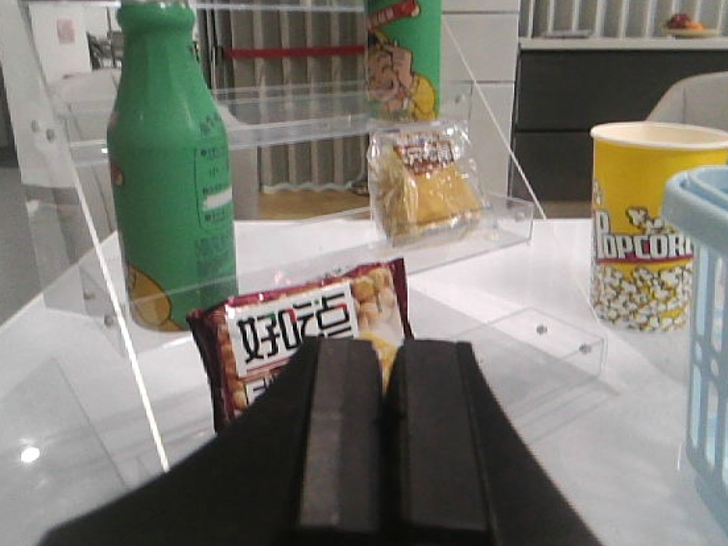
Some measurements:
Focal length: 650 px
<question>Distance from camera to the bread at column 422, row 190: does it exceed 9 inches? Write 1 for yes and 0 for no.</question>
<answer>1</answer>
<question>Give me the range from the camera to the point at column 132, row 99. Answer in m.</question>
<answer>0.35 meters.</answer>
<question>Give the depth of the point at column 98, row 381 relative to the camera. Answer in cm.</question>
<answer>53 centimeters.</answer>
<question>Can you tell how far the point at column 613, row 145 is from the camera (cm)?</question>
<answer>55 centimeters.</answer>
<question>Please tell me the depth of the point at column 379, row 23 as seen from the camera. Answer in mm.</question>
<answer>516 millimeters.</answer>
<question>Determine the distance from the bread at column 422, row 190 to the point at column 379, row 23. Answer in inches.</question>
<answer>6 inches.</answer>
